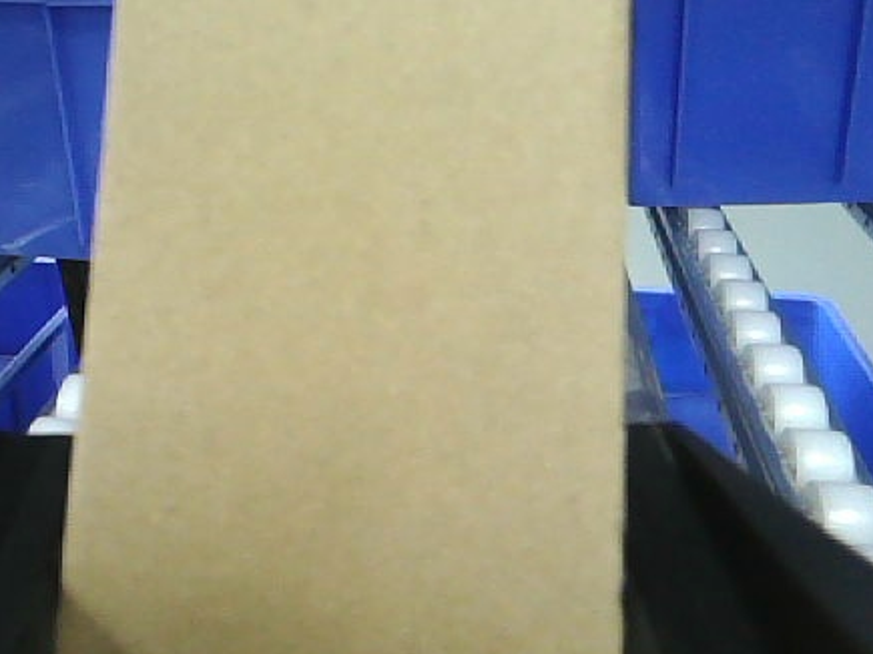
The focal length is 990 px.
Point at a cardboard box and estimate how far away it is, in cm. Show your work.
Pixel: (360, 275)
Edge pixels: (95, 252), (623, 257)
Apparent size = sqrt((623 - 95)^2 + (257 - 252)^2) = 528 px
Real size ≈ 4.4 cm
Distance from the camera = focal length * real size / apparent size = 990 * 4.4 / 528 = 8.2 cm
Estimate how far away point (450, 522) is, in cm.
8.2
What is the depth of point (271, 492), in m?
0.083
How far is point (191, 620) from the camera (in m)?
0.083
